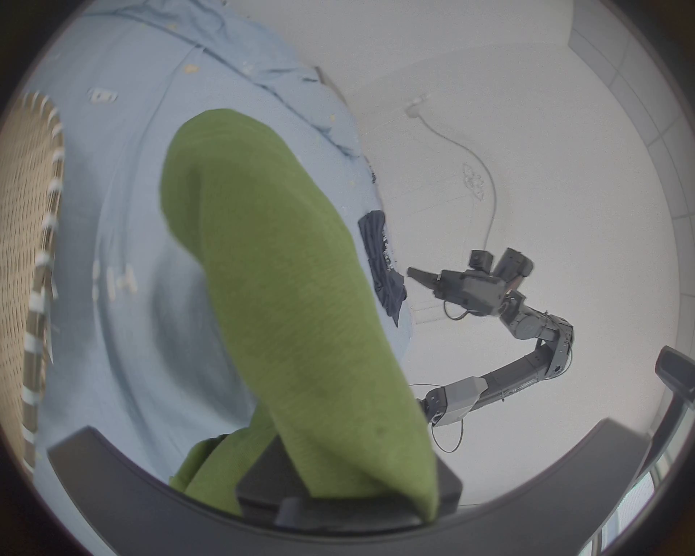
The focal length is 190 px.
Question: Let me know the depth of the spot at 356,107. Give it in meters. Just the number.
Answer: 1.185

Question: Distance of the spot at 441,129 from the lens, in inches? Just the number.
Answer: 34.4

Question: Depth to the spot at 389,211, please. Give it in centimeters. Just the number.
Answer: 106.8

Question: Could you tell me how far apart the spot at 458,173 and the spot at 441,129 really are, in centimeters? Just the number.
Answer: 32.5

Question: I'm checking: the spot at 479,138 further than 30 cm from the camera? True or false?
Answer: True

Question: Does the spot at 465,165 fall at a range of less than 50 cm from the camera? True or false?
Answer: False

